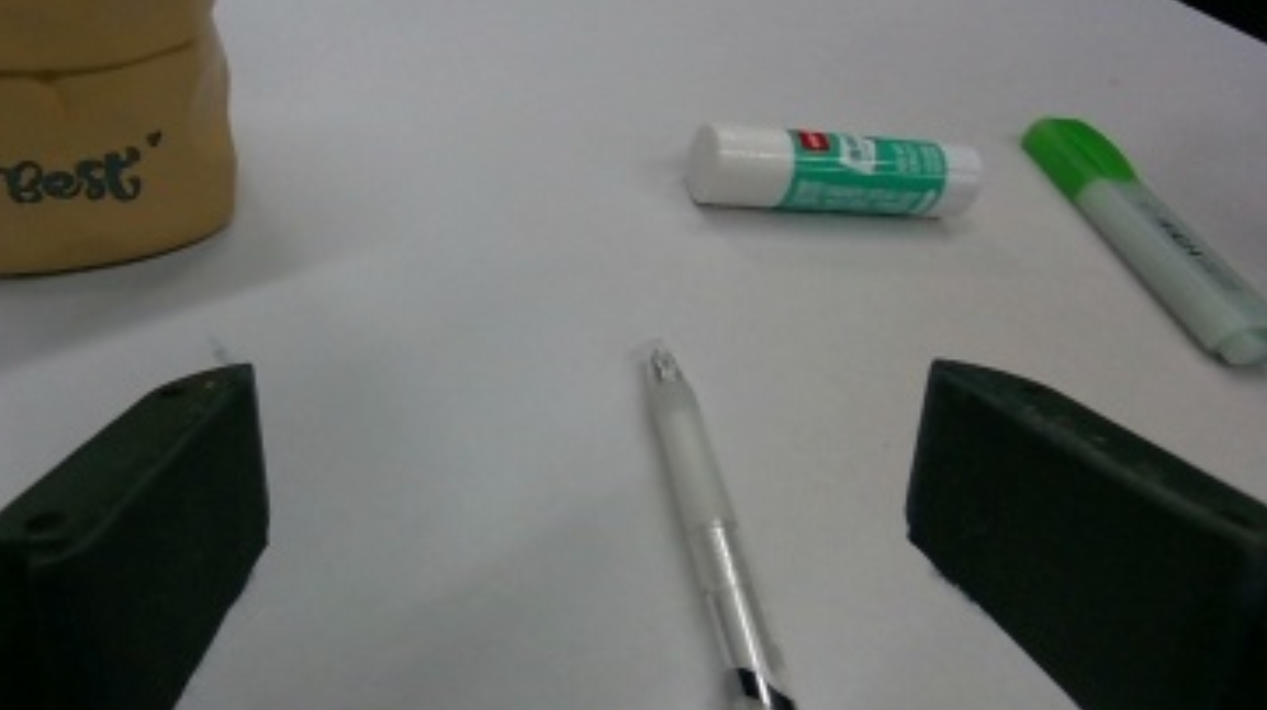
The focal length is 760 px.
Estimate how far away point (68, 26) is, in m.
0.15
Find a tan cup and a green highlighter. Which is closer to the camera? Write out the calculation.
Tan cup: pixel (40, 89), depth ≈ 15.2 cm
Green highlighter: pixel (1153, 239), depth ≈ 26.4 cm
Compare the depths: 15.2 < 26.4
Answer: tan cup
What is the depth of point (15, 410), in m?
0.17
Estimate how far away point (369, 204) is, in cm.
22.8
